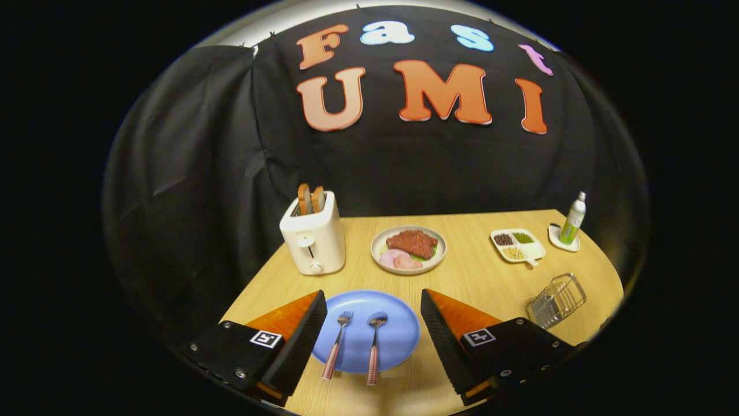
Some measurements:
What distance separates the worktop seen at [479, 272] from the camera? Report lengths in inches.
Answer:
approximately 14.8 in
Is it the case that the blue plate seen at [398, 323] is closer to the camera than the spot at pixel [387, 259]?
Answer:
yes
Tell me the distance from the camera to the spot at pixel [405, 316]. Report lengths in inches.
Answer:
approximately 11.1 in
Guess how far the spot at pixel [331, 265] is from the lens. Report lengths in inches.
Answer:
approximately 16.8 in
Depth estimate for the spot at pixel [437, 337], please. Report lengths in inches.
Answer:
approximately 3.5 in
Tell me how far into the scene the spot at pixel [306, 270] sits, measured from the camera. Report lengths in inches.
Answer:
approximately 16.7 in
